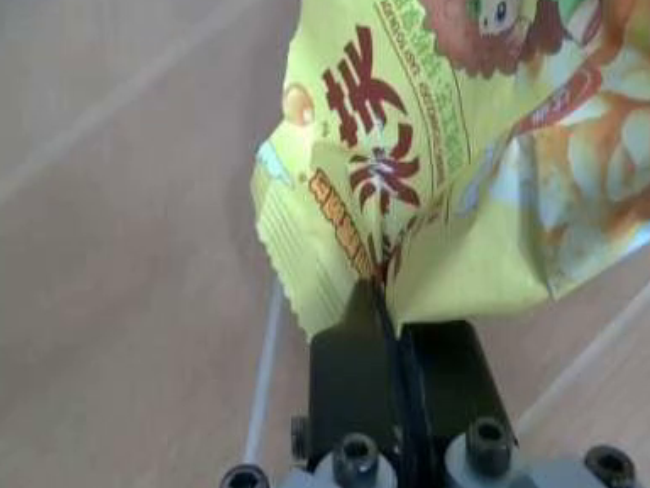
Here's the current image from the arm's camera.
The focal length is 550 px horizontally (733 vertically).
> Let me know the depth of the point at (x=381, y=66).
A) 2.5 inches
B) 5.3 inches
B)
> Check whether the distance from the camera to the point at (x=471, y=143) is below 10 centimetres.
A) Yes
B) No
B)
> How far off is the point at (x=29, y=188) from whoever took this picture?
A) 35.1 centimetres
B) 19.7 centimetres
B)
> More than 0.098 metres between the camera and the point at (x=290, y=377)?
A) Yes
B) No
A)
